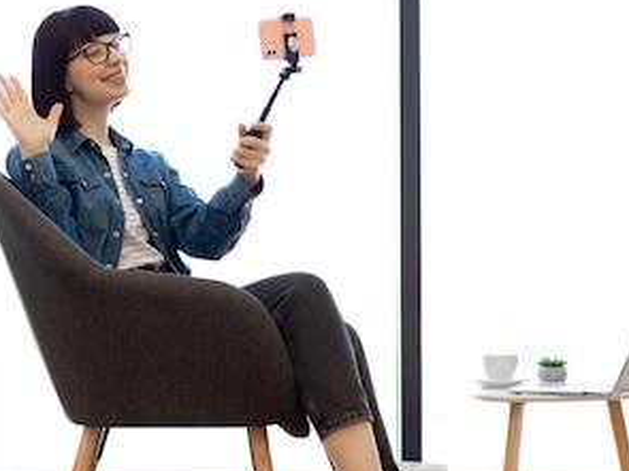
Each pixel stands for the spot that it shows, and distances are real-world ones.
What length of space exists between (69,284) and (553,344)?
1.24m

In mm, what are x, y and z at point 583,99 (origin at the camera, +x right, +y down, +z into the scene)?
(600, -305, 3412)

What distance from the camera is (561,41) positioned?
342cm

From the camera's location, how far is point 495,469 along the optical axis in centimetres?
334

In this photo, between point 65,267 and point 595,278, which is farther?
point 595,278

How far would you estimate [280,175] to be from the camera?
3.36 metres

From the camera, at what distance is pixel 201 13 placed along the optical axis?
3.36 meters

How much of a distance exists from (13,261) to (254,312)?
0.43m

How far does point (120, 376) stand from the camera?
2622 mm

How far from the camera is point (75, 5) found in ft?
10.4

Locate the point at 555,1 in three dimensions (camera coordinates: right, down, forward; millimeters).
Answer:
(540, -526, 3420)

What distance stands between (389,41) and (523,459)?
969 mm

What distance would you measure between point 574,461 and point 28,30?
60.4 inches

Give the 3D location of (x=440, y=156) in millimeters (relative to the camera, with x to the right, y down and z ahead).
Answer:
(279, -175, 3390)

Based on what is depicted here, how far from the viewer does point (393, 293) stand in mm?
3363

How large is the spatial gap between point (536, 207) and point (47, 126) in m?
1.18

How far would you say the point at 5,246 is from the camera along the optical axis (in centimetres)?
263

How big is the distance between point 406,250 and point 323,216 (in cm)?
20

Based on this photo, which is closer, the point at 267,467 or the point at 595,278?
the point at 267,467

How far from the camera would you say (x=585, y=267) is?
3383 mm

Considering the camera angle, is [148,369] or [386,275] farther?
[386,275]
